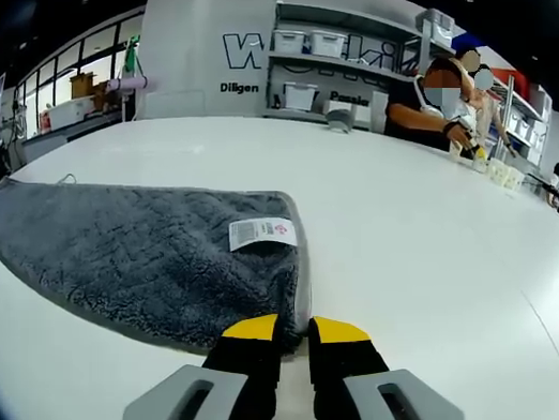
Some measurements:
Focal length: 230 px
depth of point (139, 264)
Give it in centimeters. 14.1 cm or so.
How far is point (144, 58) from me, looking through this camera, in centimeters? Looks like 185.3 cm.
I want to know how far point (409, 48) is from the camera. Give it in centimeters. Its depth is about 189.7 cm.
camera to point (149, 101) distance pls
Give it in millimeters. Around 1251 mm.
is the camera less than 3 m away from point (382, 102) yes
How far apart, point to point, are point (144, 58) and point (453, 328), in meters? Somewhere around 3.102 m.
